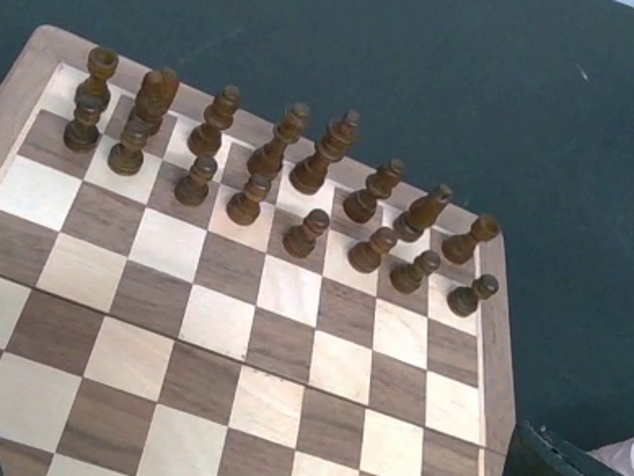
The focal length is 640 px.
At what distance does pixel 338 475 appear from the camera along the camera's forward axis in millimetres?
267

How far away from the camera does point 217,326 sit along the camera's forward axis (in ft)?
0.900

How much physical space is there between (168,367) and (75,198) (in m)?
0.086

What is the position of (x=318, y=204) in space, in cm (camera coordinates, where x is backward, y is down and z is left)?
(-33.9, -1.8, 0.0)

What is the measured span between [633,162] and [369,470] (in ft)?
1.346

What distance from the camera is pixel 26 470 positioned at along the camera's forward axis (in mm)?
212

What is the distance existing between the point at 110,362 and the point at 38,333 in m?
0.030

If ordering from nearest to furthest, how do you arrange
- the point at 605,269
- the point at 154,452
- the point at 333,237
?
the point at 154,452
the point at 333,237
the point at 605,269

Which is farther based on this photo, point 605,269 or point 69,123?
point 605,269

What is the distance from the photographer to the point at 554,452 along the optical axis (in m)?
0.084

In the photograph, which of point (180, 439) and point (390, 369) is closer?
point (180, 439)

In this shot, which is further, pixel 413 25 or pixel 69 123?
pixel 413 25

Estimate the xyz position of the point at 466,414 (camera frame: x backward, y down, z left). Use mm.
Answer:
(-314, 85, -71)

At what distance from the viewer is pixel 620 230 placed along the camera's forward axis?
502 millimetres

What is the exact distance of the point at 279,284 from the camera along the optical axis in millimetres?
301

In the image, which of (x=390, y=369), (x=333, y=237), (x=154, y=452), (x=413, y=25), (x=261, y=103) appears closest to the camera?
(x=154, y=452)

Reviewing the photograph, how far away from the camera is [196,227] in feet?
0.968

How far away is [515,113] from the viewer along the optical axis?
0.517 meters

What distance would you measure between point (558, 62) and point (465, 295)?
1.126ft

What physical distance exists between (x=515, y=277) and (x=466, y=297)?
91 mm

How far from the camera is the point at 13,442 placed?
0.701ft

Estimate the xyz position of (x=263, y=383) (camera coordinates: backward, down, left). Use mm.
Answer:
(-271, 62, 23)

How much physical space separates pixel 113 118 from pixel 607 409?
1.085 feet
